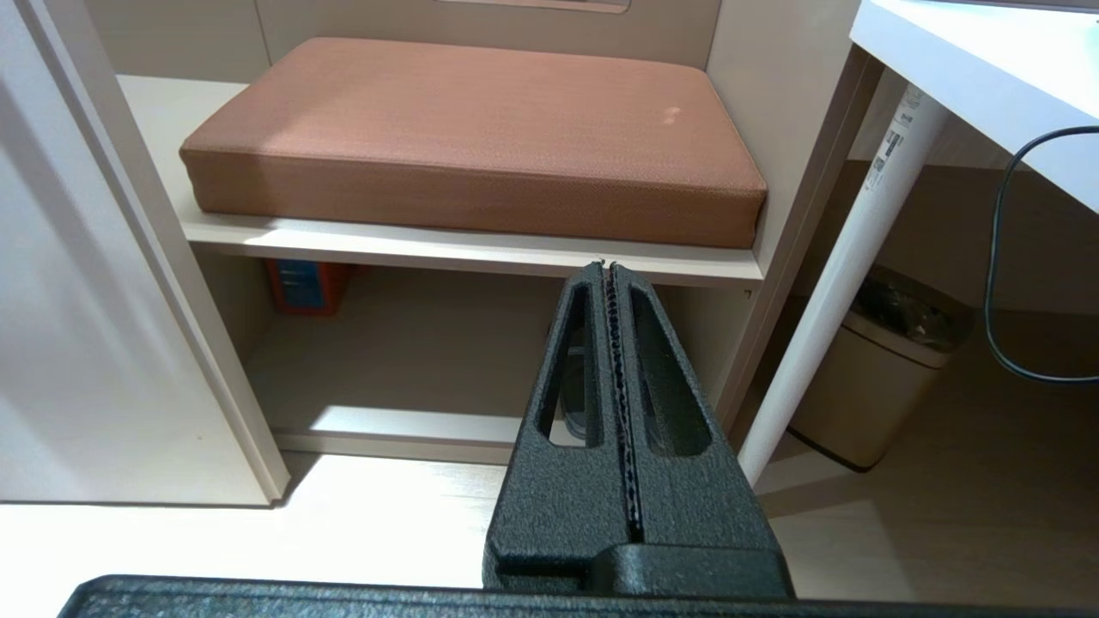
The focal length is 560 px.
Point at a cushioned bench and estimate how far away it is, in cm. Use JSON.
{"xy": [471, 137], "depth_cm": 67.0}
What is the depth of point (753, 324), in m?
0.686
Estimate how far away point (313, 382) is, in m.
0.943
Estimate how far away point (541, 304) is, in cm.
110.9
